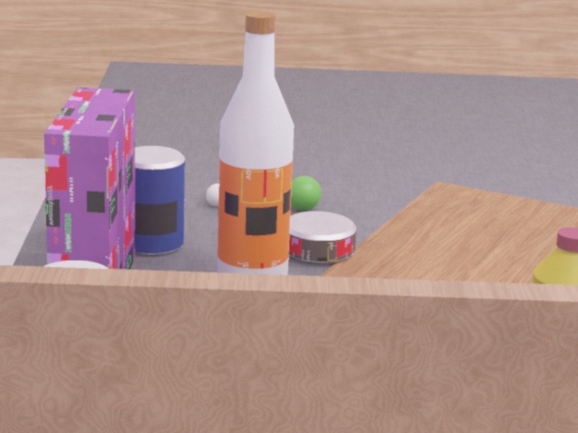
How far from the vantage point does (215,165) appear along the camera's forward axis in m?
1.882

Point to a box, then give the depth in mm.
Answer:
(91, 179), 1357 mm

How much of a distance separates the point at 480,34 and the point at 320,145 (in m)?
2.551

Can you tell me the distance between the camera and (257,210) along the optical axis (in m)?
1.424

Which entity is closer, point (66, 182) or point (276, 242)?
point (66, 182)

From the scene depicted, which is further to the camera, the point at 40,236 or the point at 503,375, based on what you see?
the point at 40,236

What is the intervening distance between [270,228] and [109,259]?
6.70 inches

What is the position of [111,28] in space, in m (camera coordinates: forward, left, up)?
(4.334, 0.554, 0.588)

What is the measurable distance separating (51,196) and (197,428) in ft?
2.352

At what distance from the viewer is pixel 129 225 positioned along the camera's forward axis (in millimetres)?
1511

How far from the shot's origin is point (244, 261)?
144.5 centimetres

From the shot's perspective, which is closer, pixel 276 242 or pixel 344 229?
pixel 276 242

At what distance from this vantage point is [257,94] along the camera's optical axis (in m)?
1.397

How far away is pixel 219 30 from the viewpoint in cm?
436.0

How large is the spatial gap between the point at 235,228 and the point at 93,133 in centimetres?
18.7

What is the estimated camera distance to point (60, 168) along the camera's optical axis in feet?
4.442

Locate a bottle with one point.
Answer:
(256, 163)

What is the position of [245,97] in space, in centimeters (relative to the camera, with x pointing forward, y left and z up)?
(140.0, 4.4, 12.0)

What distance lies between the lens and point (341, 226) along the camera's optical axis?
1579 mm
